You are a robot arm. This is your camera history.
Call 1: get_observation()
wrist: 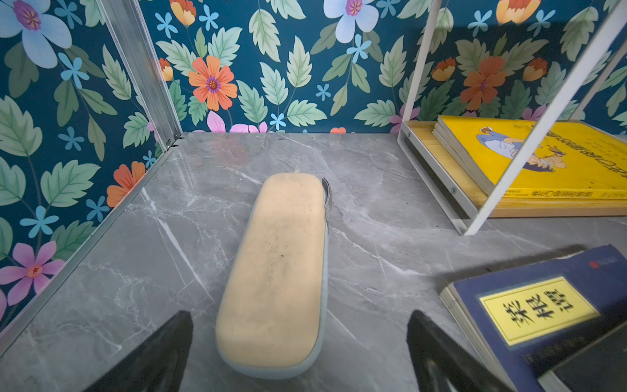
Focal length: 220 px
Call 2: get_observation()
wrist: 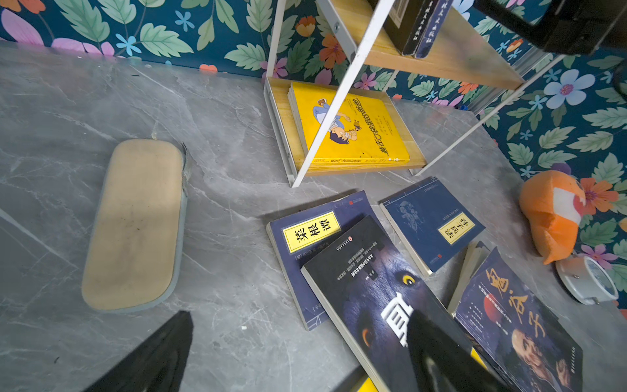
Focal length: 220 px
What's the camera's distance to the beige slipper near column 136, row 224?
Around 215 mm.
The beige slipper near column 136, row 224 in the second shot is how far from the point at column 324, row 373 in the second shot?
approx 252 mm
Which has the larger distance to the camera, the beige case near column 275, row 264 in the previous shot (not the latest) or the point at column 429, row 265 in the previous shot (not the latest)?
The more distant is the point at column 429, row 265 in the previous shot (not the latest).
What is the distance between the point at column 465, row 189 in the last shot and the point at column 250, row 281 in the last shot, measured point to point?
approx 522 mm
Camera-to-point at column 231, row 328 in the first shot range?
Somewhere near 134 mm.
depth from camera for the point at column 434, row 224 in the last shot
Somewhere near 399 mm.
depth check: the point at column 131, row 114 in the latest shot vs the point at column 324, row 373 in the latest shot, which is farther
The point at column 131, row 114 in the latest shot is more distant.
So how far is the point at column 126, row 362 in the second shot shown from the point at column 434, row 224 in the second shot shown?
Straight line: 446 mm.
